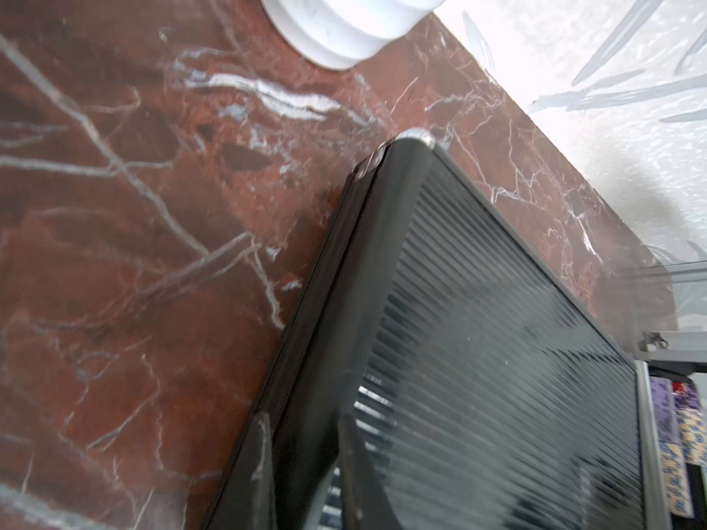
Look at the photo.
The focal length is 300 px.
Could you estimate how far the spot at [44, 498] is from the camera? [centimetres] 9.5 cm
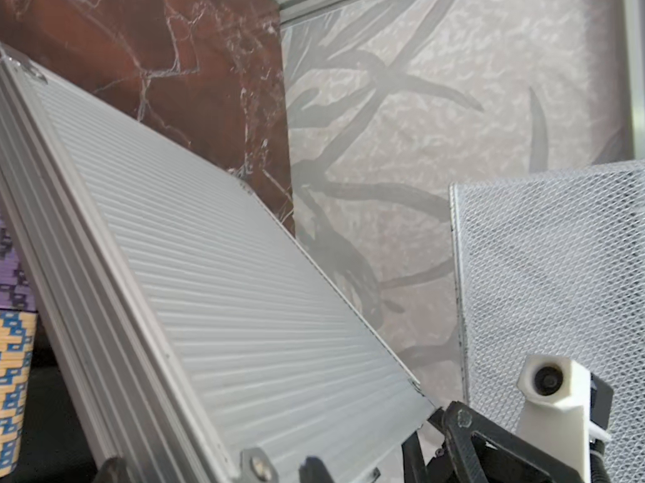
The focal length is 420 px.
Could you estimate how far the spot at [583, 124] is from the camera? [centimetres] 50.7 cm
